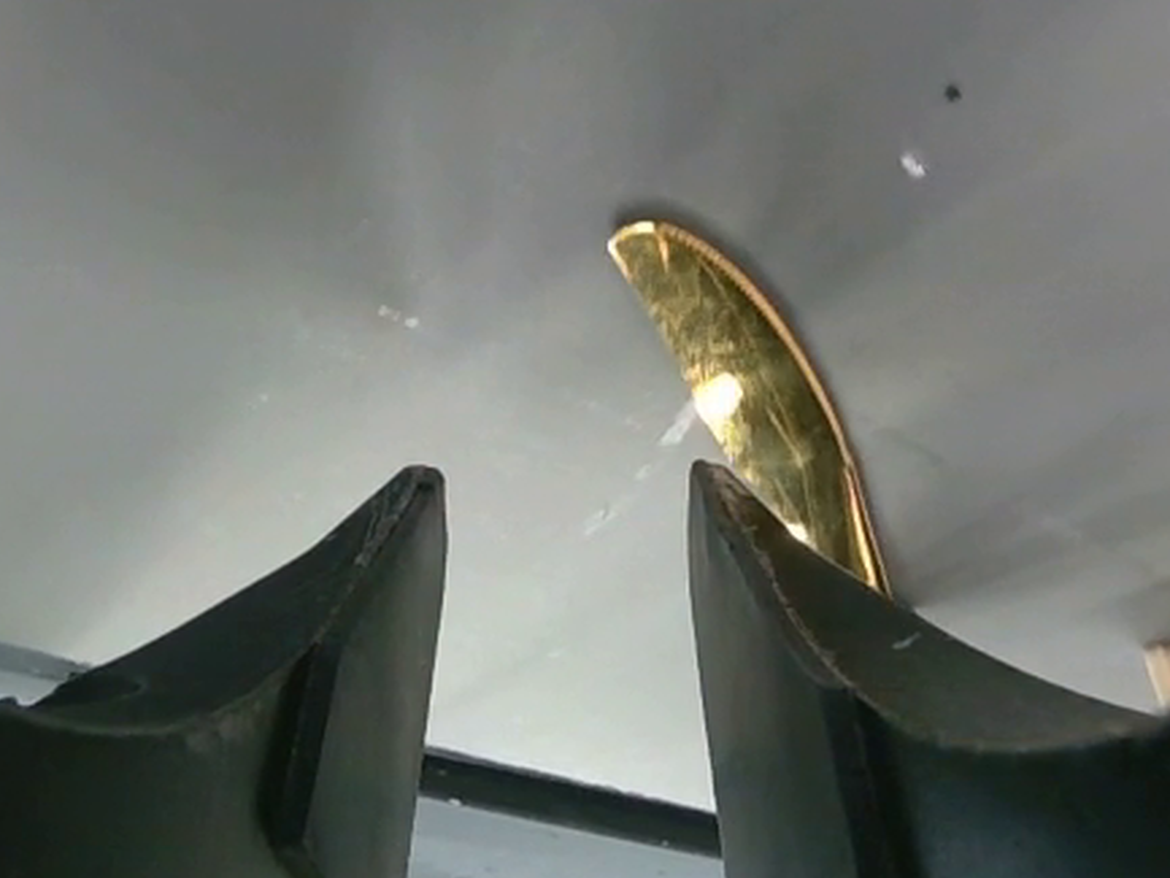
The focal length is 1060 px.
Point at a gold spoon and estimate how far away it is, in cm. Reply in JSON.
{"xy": [760, 395], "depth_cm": 16.6}
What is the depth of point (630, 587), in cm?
22.4
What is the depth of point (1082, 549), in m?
0.210
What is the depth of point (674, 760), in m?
0.313
